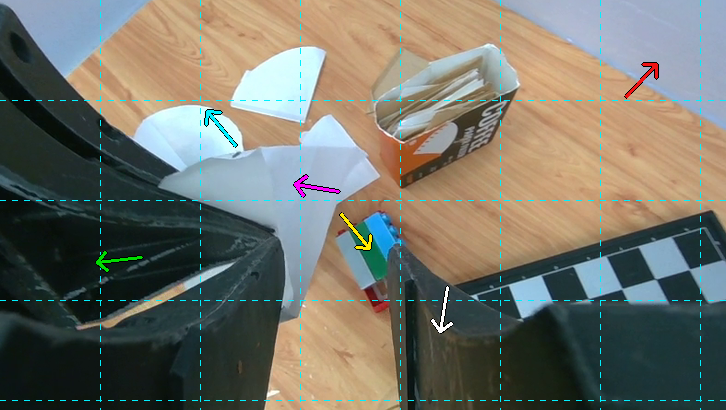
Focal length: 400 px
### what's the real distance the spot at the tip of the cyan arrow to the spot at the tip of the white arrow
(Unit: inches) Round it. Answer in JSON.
{"value_in": 13}

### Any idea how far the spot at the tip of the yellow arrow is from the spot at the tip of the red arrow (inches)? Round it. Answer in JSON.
{"value_in": 16}

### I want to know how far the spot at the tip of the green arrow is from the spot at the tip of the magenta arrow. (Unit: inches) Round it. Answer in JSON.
{"value_in": 3}

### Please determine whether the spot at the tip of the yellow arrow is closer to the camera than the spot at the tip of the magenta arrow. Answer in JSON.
{"value": false}

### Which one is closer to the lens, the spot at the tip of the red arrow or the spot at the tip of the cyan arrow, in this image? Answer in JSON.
{"value": "spot at the tip of the cyan arrow"}

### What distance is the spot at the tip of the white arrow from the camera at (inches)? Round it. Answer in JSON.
{"value_in": 3}

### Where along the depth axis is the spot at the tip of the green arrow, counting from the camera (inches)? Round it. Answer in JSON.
{"value_in": 5}

